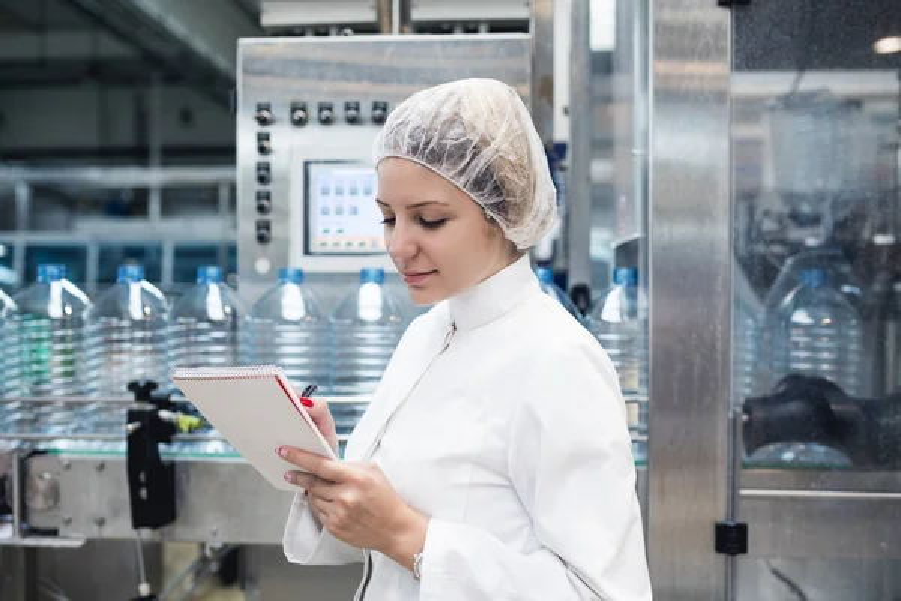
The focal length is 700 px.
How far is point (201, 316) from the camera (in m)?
2.398
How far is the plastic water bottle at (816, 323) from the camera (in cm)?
180.2
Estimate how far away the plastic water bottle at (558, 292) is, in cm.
201.6
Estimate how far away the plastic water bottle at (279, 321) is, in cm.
232.8
